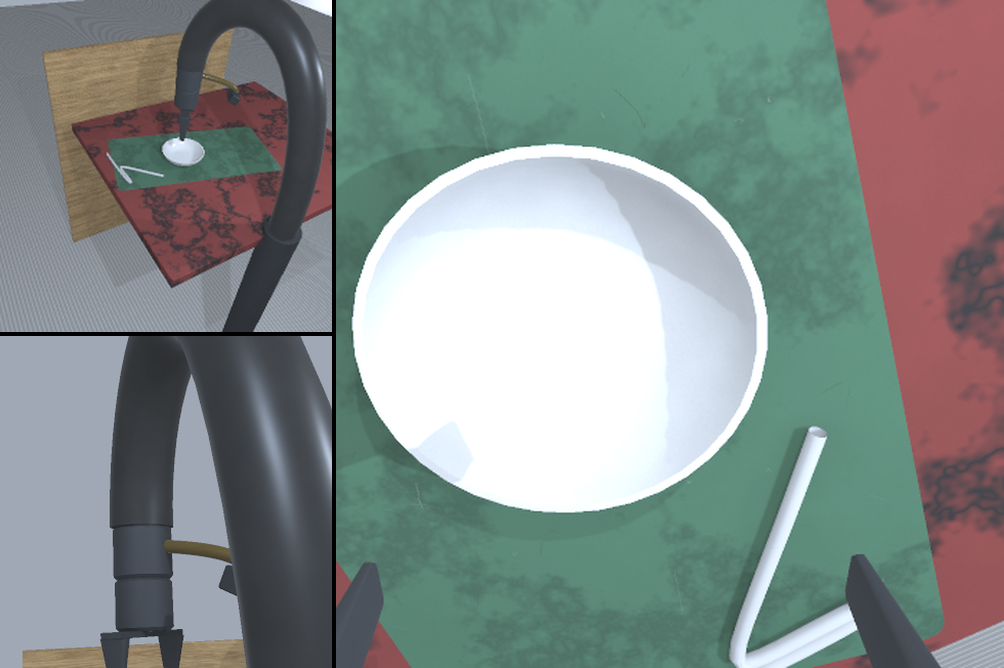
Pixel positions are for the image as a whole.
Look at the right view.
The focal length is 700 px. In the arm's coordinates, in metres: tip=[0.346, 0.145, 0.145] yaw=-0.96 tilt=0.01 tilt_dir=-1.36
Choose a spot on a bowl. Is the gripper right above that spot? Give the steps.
Bowl: at (559, 328)
Going straight down, the gripper lands at: (605, 342)
Error right in the picture ≈ -0.015 m
Error up in the picture ≈ 0.005 m
Picture right, in the arm's axes = (cos(yaw), sin(yaw)) = (cos(-0.96), sin(-0.96)) = (0.574, -0.819)
Picture up, in the arm's axes = (-sin(yaw), cos(yaw)) = (0.819, 0.574)
Move = error right · picture right + error up · picture up = -0.015 · (0.574, -0.819) + 0.005 · (0.819, 0.574) = (-0.005, 0.015) m
Goal = tip + move = (0.346, 0.145) + (-0.005, 0.015) = (0.341, 0.160) m
Length of the move = √((-0.005)² + 0.015²) = 0.016 m
Lined up (within 0.02 m)? 0.016 < 0.02, so yes
